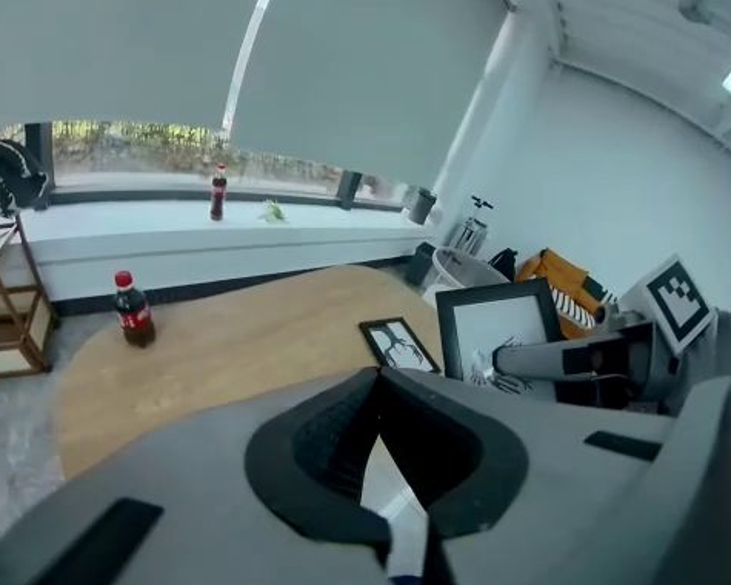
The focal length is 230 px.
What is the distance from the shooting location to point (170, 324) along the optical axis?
46.7 cm

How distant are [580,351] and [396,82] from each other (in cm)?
161.9

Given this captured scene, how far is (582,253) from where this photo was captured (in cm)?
205.5

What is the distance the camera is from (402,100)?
3.895 ft

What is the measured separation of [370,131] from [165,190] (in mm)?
1214

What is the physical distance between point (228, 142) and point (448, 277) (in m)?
1.30

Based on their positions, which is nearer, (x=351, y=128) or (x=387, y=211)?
(x=351, y=128)

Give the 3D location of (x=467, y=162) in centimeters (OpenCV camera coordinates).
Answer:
(93.7, -117.2, 180.0)

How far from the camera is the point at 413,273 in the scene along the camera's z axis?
2.05 metres

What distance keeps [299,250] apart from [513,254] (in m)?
2.17

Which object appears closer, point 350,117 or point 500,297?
point 500,297

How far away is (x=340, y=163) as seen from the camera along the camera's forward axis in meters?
1.29

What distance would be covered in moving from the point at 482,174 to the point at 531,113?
1.15 m

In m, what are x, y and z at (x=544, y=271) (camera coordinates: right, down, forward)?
(2.039, -0.176, 2.251)

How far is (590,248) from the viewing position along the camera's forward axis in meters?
1.98

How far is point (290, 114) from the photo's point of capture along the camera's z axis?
0.91 meters

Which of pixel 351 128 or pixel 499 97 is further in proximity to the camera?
pixel 499 97

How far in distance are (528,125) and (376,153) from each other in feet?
7.33

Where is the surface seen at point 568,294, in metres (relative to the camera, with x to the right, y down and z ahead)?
(2.304, 0.107, 2.145)

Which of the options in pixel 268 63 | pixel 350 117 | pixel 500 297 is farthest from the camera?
pixel 350 117

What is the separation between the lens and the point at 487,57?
4.025 ft

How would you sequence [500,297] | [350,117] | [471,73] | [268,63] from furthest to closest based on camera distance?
[471,73] → [350,117] → [268,63] → [500,297]

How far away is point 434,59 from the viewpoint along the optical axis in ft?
3.45
